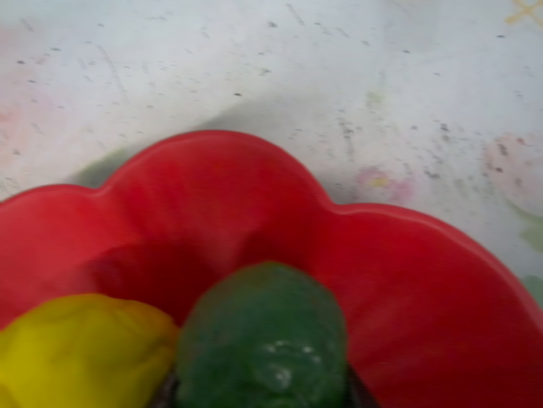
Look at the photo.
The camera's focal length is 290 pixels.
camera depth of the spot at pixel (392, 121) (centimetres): 16.1
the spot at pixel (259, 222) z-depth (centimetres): 11.8
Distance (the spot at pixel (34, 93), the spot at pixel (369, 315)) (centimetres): 23.8
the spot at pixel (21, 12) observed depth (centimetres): 21.0
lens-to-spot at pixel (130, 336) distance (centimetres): 8.7
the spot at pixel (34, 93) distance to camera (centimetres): 18.9
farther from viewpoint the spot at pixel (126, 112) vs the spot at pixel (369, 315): spot at pixel (126, 112)
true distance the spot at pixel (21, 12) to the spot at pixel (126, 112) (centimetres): 13.0
